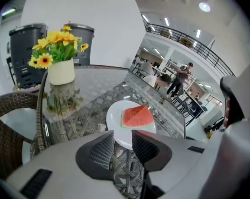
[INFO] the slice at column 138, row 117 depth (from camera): 155 mm.
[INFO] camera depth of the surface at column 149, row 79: 998 mm.
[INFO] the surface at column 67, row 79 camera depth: 174 mm.
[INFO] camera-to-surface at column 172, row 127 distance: 239 mm.
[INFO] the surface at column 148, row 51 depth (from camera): 5325 mm.
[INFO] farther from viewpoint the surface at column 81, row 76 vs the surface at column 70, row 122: The surface at column 81, row 76.
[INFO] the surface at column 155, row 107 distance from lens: 301 mm.
